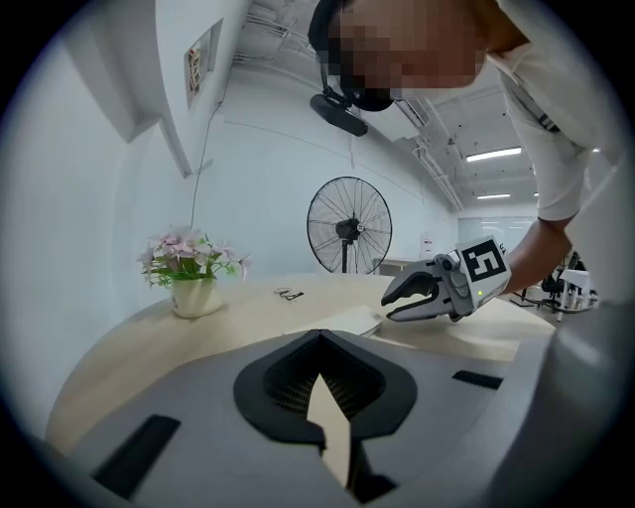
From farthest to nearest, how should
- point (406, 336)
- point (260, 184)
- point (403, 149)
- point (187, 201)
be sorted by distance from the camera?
point (403, 149)
point (260, 184)
point (187, 201)
point (406, 336)

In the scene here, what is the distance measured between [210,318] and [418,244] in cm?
363.1

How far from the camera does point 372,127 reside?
6.581ft

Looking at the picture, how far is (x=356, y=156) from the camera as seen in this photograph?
6.105ft

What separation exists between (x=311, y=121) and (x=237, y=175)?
113.7cm

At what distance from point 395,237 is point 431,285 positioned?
2.509 metres

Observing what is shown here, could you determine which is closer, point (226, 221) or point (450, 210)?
point (226, 221)

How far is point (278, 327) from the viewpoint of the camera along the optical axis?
24.4cm

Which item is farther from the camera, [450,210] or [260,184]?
[450,210]

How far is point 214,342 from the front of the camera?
182mm

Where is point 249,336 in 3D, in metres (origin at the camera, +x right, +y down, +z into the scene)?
(-0.115, 0.135, 0.209)

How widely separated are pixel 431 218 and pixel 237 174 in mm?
4329

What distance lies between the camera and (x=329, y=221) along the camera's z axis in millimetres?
1062

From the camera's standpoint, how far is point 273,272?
1360mm

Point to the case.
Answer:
(348, 320)

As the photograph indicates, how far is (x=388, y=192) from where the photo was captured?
2.279 meters

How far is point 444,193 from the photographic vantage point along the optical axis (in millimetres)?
3479

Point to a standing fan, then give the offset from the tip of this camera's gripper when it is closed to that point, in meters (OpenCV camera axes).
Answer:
[348, 224], offset (0.210, -0.276, 1.016)

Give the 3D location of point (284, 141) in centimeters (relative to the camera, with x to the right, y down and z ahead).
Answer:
(-37.4, -116.3, 130.8)
